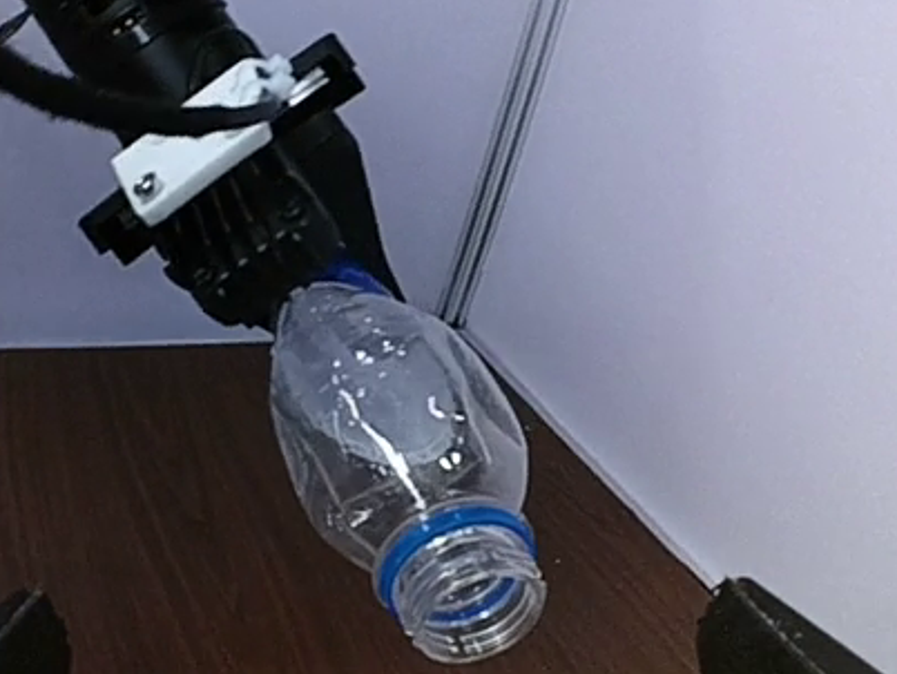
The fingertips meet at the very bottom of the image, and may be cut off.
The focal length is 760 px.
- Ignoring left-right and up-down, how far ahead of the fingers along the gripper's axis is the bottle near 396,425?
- around 57 millimeters
